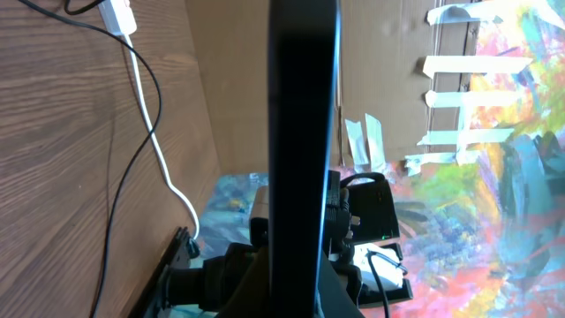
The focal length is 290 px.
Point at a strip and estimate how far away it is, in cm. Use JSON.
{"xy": [444, 63], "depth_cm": 89.4}
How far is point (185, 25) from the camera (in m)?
0.82
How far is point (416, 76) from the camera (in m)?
0.91
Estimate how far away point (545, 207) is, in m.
1.11
